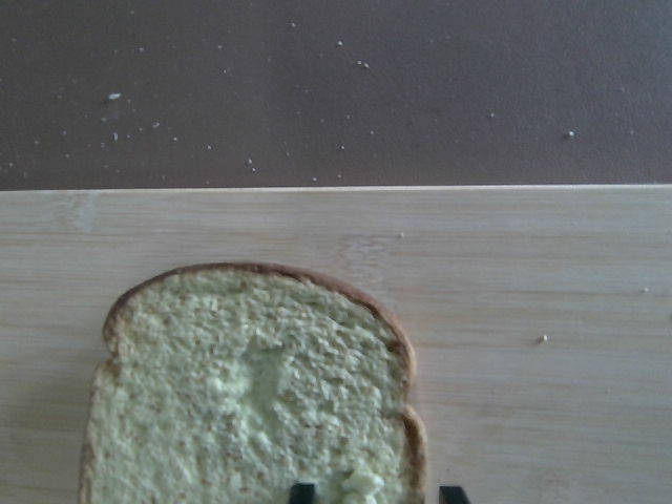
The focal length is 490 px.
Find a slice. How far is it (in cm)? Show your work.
Location: (253, 380)
Opposite edges: (93, 383), (410, 383)
Size in pixels = 410 - 93 = 317 px
Actual size ≈ 10.3 cm
Distance = focal length * actual size / size in pixels = 490 * 10.3 / 317 = 15.9 cm
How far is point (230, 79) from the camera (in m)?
0.196
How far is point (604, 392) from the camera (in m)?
0.155
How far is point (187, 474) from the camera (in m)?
0.154
